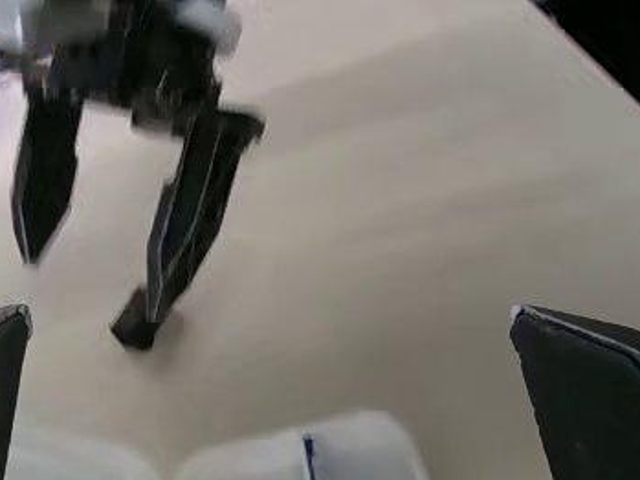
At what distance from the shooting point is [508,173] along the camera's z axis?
36.8cm

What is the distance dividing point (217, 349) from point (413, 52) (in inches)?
10.39

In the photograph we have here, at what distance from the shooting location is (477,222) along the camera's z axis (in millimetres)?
343

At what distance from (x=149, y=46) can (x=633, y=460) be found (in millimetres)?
201

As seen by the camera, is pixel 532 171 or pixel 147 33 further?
pixel 532 171

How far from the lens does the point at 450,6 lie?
53.3cm

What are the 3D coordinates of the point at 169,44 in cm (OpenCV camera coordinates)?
(-5.0, -6.4, 24.0)

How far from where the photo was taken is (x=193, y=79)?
0.247 metres

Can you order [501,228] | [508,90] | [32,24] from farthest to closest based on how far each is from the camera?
1. [508,90]
2. [501,228]
3. [32,24]

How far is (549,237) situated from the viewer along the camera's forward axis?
32.6cm

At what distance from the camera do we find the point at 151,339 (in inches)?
12.88

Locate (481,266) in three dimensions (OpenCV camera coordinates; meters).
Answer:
(0.067, 0.012, 0.321)

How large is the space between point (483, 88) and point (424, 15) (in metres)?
0.123

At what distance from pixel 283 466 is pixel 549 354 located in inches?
6.95

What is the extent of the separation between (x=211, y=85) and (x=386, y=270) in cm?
12.2

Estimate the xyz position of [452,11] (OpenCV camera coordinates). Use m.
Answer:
(0.088, -0.155, 0.524)

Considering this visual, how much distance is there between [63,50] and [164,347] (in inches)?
5.75

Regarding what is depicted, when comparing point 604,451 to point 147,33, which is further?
point 147,33

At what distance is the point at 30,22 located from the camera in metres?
0.195

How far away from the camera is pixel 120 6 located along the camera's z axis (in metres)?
0.223

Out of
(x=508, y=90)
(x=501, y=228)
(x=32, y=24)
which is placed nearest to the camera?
(x=32, y=24)

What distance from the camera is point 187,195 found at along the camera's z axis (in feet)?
0.845
